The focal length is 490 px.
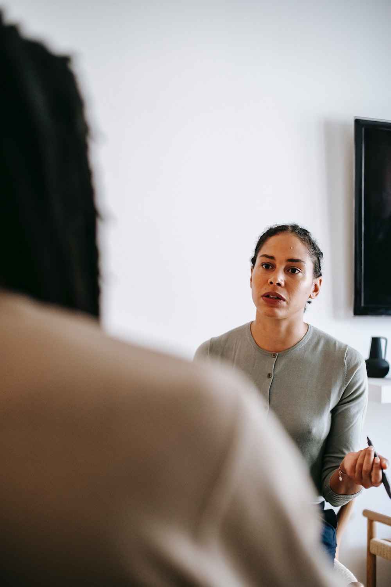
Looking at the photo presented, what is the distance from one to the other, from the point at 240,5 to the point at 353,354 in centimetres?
155

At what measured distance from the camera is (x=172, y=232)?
2.00 meters

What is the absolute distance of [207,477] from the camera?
26cm

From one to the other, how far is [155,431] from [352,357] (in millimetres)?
1339

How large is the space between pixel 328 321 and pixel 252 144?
2.83 ft

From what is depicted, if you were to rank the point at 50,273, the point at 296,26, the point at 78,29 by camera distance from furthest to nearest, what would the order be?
the point at 296,26 > the point at 78,29 > the point at 50,273

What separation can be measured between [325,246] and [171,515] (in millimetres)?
2115

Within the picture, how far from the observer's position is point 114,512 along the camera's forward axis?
0.86 ft

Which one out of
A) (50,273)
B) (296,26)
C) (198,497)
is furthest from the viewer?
(296,26)

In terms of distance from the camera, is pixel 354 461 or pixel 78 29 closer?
pixel 354 461

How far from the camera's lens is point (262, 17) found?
83.9 inches

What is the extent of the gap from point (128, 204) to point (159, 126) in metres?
0.35

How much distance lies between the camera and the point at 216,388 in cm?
27

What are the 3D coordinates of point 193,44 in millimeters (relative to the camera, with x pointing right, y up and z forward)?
(-7, 1018, 2025)

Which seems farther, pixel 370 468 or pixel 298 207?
pixel 298 207

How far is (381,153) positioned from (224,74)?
2.63ft

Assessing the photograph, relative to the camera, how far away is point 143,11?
6.34 ft

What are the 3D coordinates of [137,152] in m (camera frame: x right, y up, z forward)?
(-0.23, 0.56, 1.94)

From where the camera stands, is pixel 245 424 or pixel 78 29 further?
pixel 78 29

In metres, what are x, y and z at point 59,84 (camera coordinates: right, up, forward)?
(-0.09, 0.14, 0.34)

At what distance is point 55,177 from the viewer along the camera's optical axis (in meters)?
0.33

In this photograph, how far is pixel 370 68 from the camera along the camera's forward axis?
2.36m

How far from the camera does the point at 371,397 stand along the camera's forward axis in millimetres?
2039
